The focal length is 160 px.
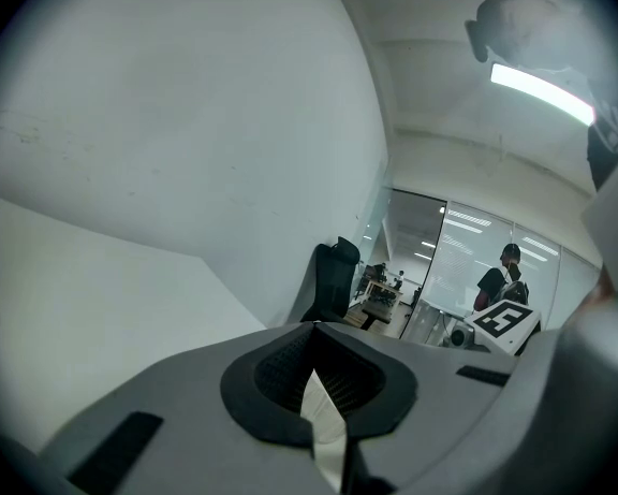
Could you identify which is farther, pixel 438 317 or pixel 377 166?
pixel 438 317

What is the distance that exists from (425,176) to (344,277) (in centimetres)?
215.9

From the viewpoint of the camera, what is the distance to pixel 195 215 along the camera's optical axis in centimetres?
45.6

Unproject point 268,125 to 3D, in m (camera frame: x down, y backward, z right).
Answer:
(-0.478, -0.532, -0.160)

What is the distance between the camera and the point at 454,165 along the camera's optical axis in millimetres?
1835

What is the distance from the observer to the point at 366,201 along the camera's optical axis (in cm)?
170.5

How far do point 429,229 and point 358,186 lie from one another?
1.79 metres

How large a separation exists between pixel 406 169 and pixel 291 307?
264.2cm

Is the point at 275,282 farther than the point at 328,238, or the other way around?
the point at 328,238

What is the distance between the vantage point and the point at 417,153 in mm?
2127

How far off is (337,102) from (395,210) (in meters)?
2.31

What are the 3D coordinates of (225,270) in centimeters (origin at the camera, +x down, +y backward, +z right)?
(9.3, -61.7, -33.9)

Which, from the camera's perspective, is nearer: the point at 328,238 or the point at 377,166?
the point at 328,238

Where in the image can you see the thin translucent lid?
[322, 433]

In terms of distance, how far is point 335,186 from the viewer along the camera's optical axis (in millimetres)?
1078

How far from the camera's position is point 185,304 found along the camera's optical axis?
9.12 inches

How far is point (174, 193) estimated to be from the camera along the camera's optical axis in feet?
1.25

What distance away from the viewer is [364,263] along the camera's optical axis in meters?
2.25
